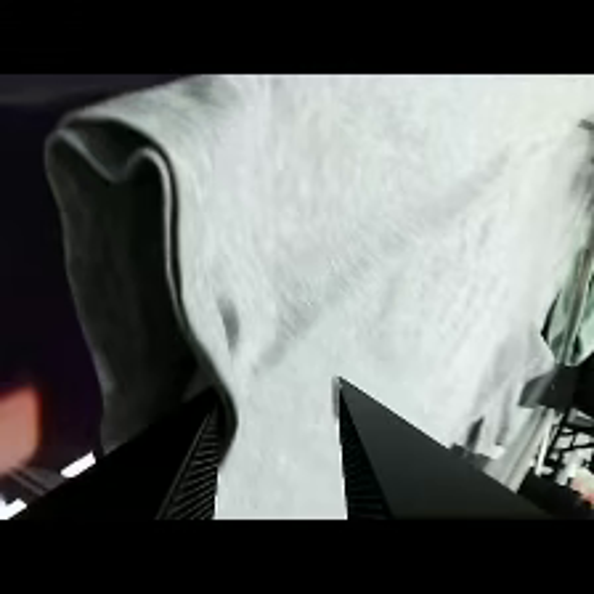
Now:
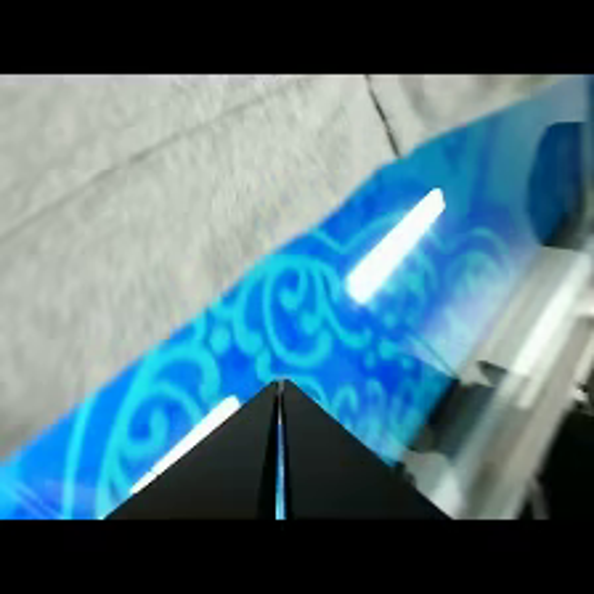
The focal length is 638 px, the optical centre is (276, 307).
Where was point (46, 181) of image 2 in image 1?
[394, 216]
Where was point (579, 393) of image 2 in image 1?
[537, 464]
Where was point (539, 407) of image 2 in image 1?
[512, 468]
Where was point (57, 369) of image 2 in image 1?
[359, 344]
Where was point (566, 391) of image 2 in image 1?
[529, 460]
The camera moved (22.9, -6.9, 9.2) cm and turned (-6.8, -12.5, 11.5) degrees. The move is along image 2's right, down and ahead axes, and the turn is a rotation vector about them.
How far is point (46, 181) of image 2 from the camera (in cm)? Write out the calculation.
In image 1: (394, 216)
Lens distortion: small
Without the rotation = (394, 216) rotated by (6.8, 12.5, -11.5) degrees = (520, 90)
Disparity in x = 520 - 46 = 474 px
Pixels from centre = 520 - 276 = 244 px
Depth = (focal length * move right - pixels from centre * move ahead) / disparity = (638 * 22.9 - 244 * 9.2) / 474 = (14610.2 - 2244.8) / 474 = 12365.4 / 474 = 26.1 cm
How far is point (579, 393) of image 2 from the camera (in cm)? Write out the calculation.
In image 1: (537, 464)
Lens distortion: small
Without the rotation = (537, 464) rotated by (6.8, 12.5, -11.5) degrees = (734, 325)
Disparity in x = 734 - 579 = 155 px
Pixels from centre = 734 - 276 = 458 px
Depth = (focal length * move right - pixels from centre * move ahead) / disparity = (638 * 22.9 - 458 * 9.2) / 155 = (14610.2 - 4213.6) / 155 = 10396.6 / 155 = 67.1 cm
